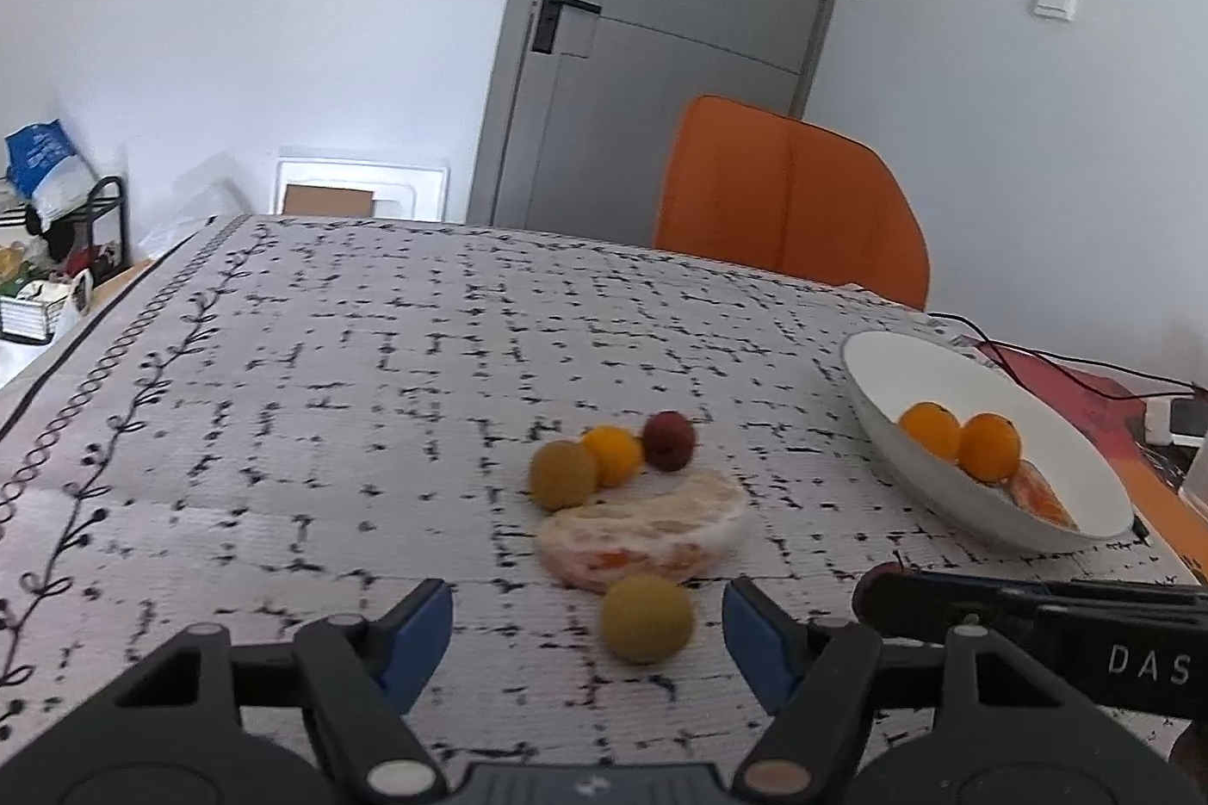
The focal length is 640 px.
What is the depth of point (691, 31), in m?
1.441
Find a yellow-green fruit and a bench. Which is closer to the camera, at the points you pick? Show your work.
Yellow-green fruit: pixel (647, 618), depth ~ 17.4 cm
Bench: pixel (269, 399), depth ~ 23.9 cm
Depths: 17.4 < 23.9
Closer: yellow-green fruit
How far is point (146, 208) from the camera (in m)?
1.380
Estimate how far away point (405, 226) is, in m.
0.468
